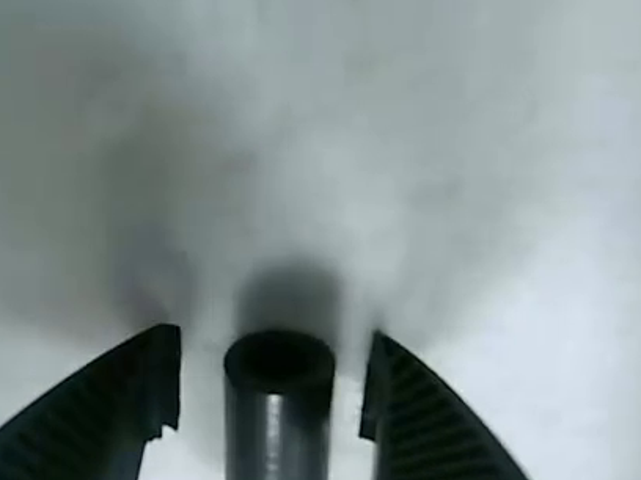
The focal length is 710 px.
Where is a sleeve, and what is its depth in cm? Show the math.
Position in the image: (277, 465)
Edges: (227, 441), (329, 441)
Span in pixels = 329 - 227 = 102 px
True span ≈ 1.9 cm
Depth = focal length * true span / span in pixels = 710 * 1.9 / 102 = 13.2 cm
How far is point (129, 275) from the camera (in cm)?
14.3
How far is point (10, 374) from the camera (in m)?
0.15
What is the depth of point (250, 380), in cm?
12.7
